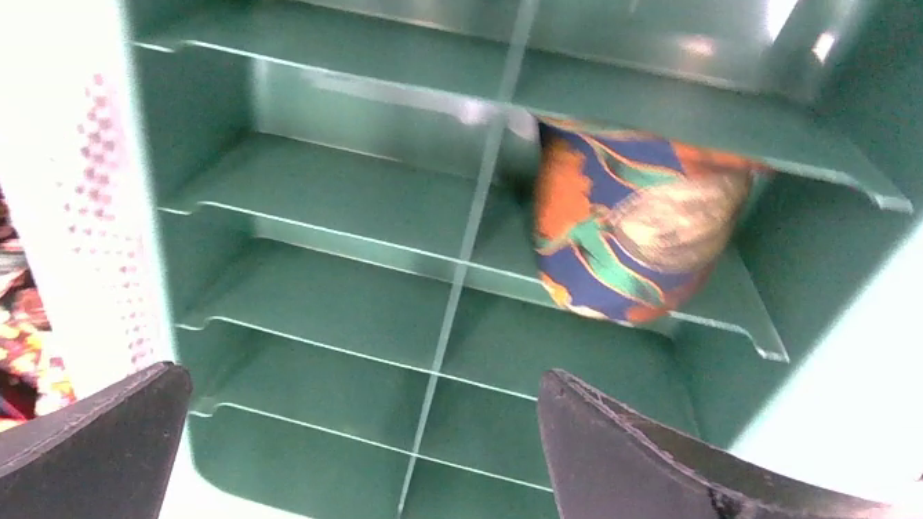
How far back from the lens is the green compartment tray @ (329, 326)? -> 27.3 centimeters
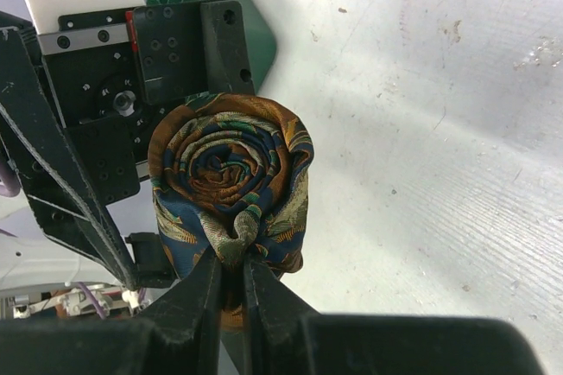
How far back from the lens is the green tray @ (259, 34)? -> 43.7 centimeters
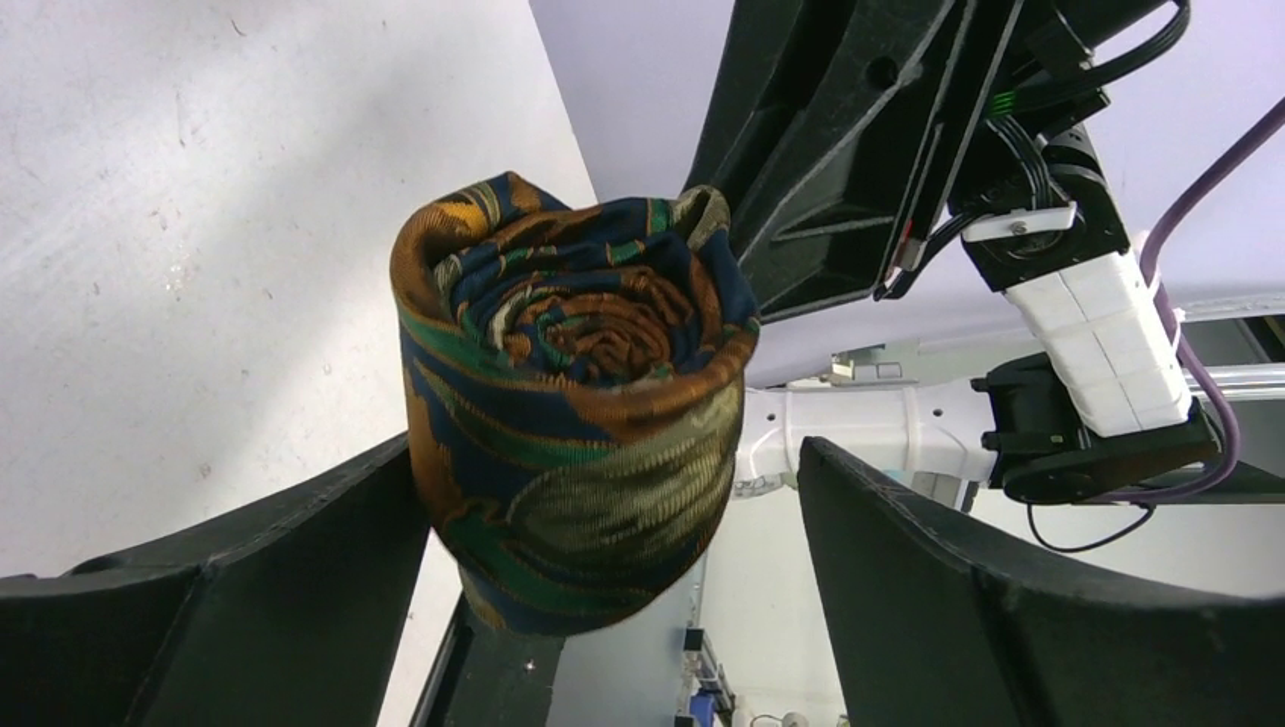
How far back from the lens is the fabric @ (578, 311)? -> 12.2 centimeters
